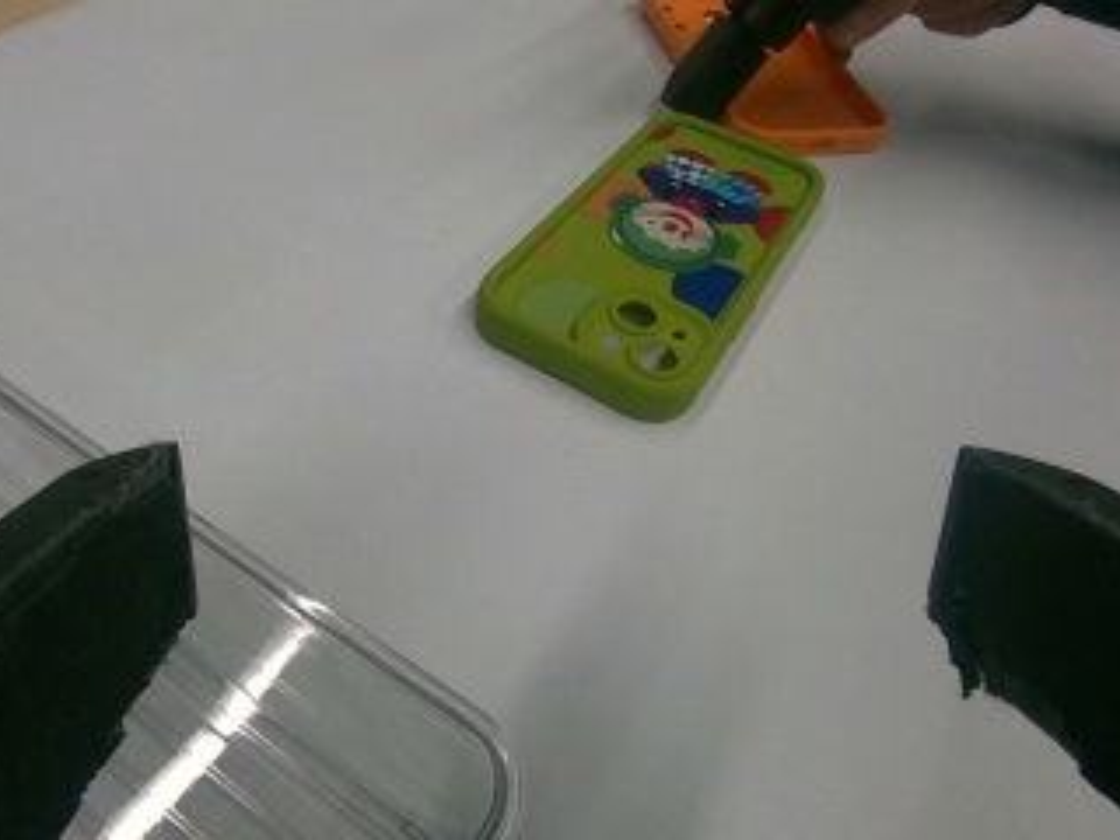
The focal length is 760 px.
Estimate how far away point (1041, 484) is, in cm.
7.4
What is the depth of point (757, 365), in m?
0.241
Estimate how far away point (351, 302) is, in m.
0.245
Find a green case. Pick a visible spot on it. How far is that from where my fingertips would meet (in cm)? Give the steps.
Where the fingertips would meet: at (562, 463), depth ≈ 11.2 cm
Green case: at (652, 264), depth ≈ 25.1 cm
Ahead = object depth − fingertip depth = 25.1 − 11.2 = 13.9 cm
Right of the fingertips ≈ 4.3 cm
Down from the fingertips ≈ -5.8 cm
Distance = √(ahead² + right² + down²) = √(13.9² + 4.3² + (-5.8)²) = 15.7 cm
